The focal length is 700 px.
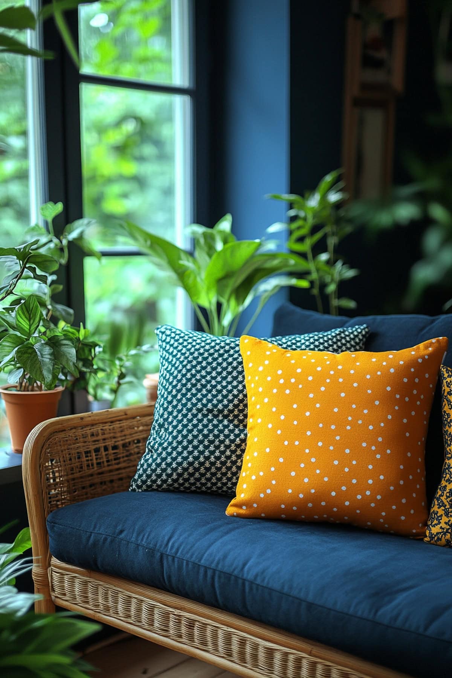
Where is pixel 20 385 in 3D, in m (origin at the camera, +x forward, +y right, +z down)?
(1.84, -0.54, 0.12)

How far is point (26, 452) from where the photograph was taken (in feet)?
5.21

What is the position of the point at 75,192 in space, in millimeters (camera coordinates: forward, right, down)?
(2168, -462, -450)

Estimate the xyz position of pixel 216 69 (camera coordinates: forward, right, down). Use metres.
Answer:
(2.54, -0.03, -0.97)

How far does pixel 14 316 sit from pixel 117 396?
64 centimetres

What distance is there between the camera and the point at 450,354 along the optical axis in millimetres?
1583

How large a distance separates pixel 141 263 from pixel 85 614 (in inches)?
47.2

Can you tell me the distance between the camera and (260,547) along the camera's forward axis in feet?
4.32

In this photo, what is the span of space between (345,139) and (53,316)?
1.24m

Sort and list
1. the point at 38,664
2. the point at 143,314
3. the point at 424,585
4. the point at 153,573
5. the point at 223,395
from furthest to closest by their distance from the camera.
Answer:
the point at 143,314
the point at 223,395
the point at 153,573
the point at 424,585
the point at 38,664

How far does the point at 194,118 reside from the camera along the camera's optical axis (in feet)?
8.27

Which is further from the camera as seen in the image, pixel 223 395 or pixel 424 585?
pixel 223 395

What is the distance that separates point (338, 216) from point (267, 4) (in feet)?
2.44

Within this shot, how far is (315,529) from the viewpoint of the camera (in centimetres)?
143

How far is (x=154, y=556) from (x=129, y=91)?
156cm

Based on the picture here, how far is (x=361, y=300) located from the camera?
8.80ft

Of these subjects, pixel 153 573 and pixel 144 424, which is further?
pixel 144 424

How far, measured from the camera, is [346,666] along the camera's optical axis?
46.2 inches

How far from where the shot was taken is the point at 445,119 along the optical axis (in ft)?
9.20

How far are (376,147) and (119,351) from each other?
125 centimetres

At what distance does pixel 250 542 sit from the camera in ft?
4.38

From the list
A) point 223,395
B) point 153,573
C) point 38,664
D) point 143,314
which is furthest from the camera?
point 143,314

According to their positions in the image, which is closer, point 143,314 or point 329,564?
point 329,564
